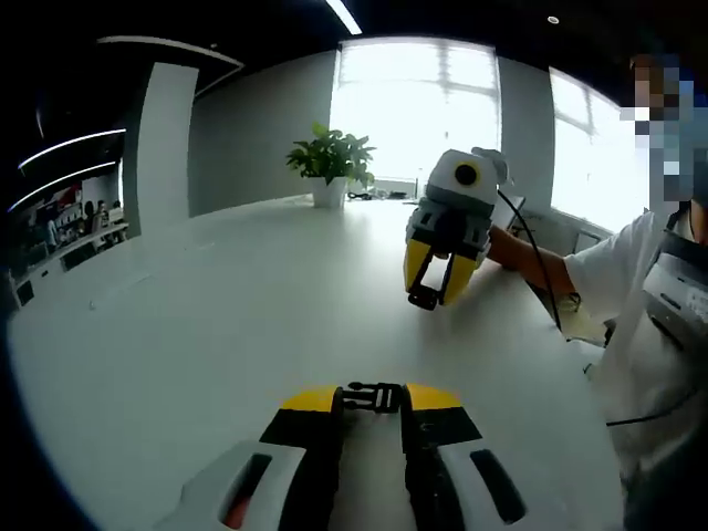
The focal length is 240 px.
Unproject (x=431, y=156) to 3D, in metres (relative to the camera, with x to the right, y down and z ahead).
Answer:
(0.670, -1.203, 2.027)

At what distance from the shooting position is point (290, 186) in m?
2.42

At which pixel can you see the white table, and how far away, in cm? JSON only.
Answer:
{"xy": [200, 309], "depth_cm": 19.3}

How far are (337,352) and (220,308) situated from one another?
0.429 ft

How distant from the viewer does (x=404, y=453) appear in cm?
8.9

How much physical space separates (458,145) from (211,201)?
320.3 cm

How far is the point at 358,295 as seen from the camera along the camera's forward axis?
0.792ft

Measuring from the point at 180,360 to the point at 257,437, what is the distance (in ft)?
0.30

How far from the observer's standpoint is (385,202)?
3.735ft

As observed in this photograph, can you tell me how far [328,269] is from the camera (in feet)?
0.99

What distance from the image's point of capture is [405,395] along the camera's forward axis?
9.4 centimetres

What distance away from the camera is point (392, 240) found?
17.96 inches

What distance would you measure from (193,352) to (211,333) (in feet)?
0.09

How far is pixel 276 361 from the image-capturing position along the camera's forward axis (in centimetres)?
14.7

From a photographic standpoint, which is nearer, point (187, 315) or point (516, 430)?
point (516, 430)

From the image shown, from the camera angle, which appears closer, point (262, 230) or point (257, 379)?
point (257, 379)

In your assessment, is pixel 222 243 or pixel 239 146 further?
pixel 239 146

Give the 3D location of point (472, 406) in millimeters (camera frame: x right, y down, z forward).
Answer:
(66, 78, 116)
